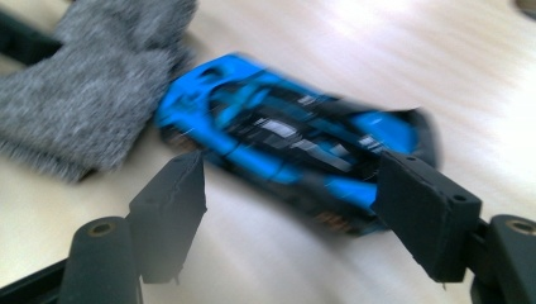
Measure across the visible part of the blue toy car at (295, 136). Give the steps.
Actual span ~ 6.2 cm
Opposite edges: (277, 196), (311, 88)
Span in the image = sqrt((311 - 277)**2 + (196 - 88)**2) = 113 px
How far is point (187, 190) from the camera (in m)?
0.082
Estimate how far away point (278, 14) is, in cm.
22.9
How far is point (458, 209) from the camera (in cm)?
6.4
